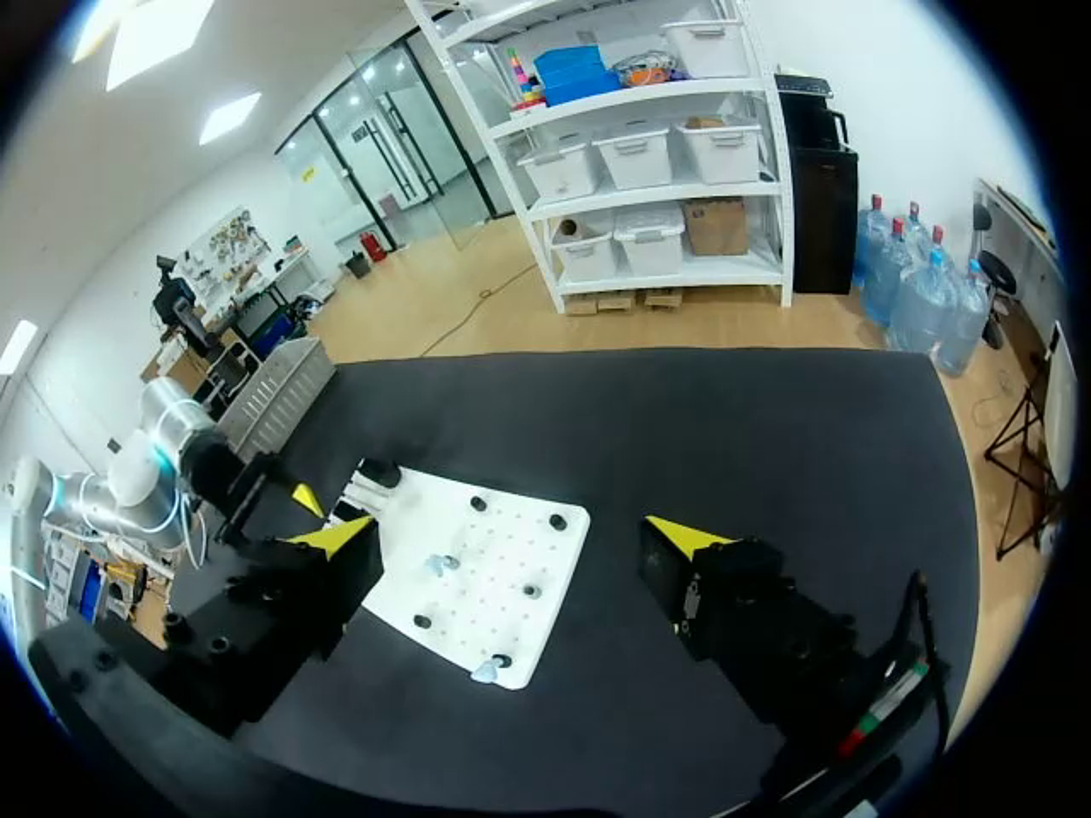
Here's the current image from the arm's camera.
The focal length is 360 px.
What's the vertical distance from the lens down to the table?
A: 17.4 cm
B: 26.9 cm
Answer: B
